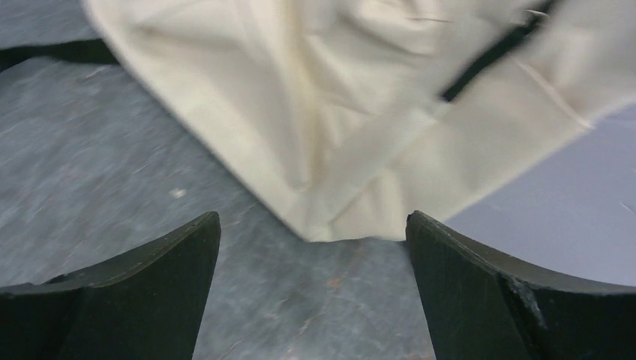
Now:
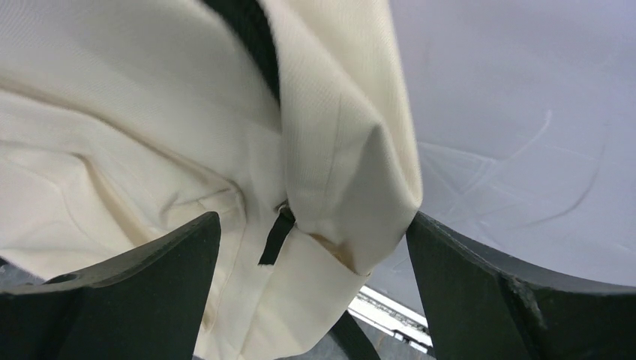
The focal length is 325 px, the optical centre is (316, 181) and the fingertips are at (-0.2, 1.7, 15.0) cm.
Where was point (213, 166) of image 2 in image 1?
out of view
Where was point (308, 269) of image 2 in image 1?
[503, 111]
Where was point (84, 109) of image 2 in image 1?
out of view
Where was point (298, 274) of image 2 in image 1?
[485, 117]
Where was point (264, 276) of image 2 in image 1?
[430, 117]
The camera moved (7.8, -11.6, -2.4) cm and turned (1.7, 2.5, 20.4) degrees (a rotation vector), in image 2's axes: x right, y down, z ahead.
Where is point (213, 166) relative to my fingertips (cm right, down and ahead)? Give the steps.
Match in image 1: out of view, so can't triangulate
Estimated depth ≈ 17.9 cm
Right of the camera = (x - centre x) × depth / focal length = (213 - 316) × 17.9 / 325 = -5.7 cm
Down from the camera = (y - centre y) × depth / focal length = (166 - 181) × 17.9 / 325 = -0.8 cm
Offset = (right, down, depth) - fingertips = (-5.7, -0.8, 17.9) - (-0.2, 1.7, 15.0) = (-5.5, -2.5, 2.9) cm
Would closing now pinch that exact spot? no
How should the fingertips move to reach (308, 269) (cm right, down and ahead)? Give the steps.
Match in image 1: (503, 111)
Lens distortion: small
Corrected for the turn = (503, 111) rotated by (-1.7, -2.5, -20.4) degrees = (450, 66)
Parallax in y = 66 - 269 = -203 px
Pixels from centre = 66 - 181 = -115 px
Depth = (focal length × move down - pixels from centre × move ahead) / parallax = (325 × (-11.6) - (-115) × (-2.4)) / (-203) = (-3770 - 276) / (-203) = -4046 / (-203) = 19.9 cm
Right of the camera = (x - centre x) × depth / focal length = (308 - 316) × 19.9 / 325 = -0.5 cm
Down from the camera = (y - centre y) × depth / focal length = (269 - 181) × 19.9 / 325 = 5.4 cm
Offset = (right, down, depth) - fingertips = (-0.5, 5.4, 19.9) - (-0.2, 1.7, 15.0) = (-0.3, 3.7, 4.9) cm
Would closing now pinch that exact spot? no
